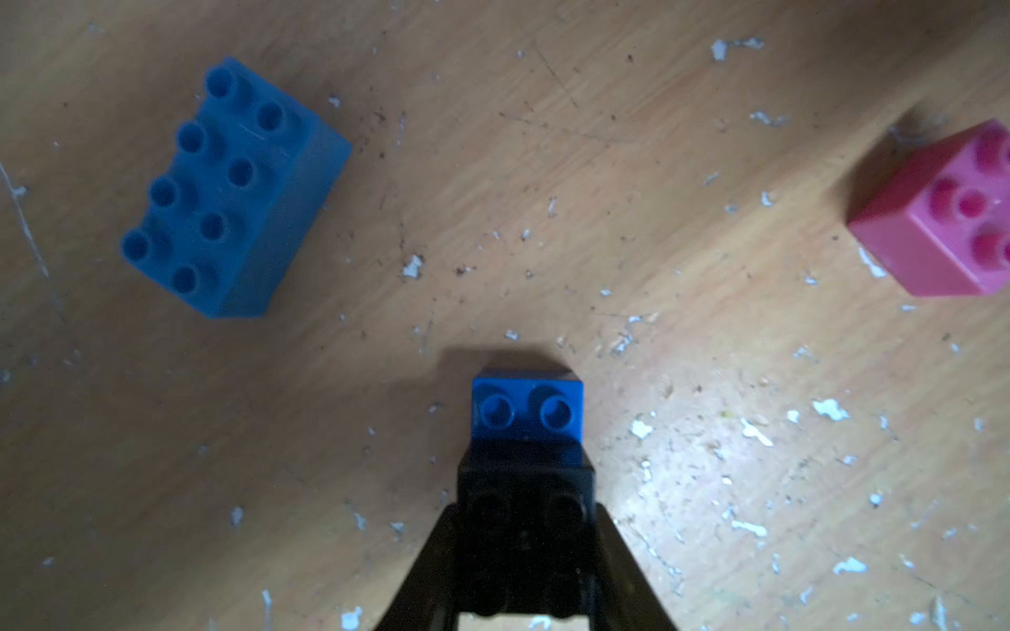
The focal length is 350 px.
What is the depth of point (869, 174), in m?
0.109
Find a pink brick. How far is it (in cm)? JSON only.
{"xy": [931, 226], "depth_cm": 9.2}
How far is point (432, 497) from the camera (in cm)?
11.8
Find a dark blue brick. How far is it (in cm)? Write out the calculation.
Pixel: (240, 193)
Edges: (179, 296), (288, 96)
Apparent size = sqrt((288 - 179)^2 + (296 - 96)^2) = 228 px
Actual size: about 5.8 cm
Distance = focal length * actual size / apparent size = 350 * 5.8 / 228 = 8.9 cm
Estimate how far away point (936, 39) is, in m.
0.107
